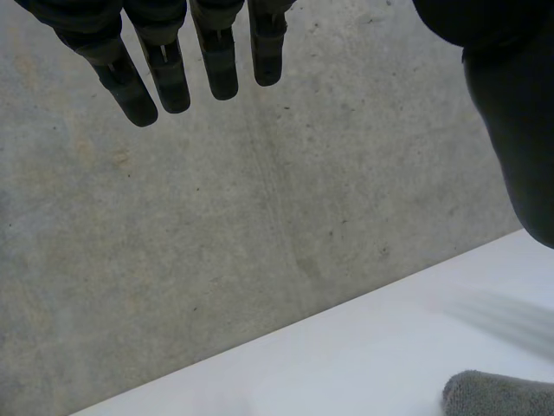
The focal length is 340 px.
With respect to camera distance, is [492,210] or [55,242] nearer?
[55,242]

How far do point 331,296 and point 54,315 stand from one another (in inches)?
20.52

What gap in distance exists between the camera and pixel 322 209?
711 mm

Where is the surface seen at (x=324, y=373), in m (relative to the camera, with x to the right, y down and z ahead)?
(0.071, 0.251, 0.521)

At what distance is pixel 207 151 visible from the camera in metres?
0.64

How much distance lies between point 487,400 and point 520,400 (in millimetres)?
28

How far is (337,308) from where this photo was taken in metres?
0.71

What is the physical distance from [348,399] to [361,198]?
0.41 meters

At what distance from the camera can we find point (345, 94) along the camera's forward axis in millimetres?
714

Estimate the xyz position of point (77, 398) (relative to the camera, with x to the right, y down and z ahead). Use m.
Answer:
(-0.356, 0.333, 0.599)

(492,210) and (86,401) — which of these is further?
(492,210)

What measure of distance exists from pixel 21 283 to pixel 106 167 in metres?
0.24

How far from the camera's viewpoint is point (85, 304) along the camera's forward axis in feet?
1.96

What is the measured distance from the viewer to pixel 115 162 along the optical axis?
1.967 feet

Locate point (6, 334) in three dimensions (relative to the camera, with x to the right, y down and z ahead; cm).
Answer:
(-45.7, 20.9, 56.8)

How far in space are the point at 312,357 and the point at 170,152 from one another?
1.446 ft

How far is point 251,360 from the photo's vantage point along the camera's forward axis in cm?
60.9

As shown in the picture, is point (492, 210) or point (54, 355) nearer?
point (54, 355)

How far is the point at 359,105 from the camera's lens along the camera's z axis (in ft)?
2.38

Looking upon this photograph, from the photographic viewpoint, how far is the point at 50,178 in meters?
0.57

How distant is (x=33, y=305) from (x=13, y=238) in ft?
0.39
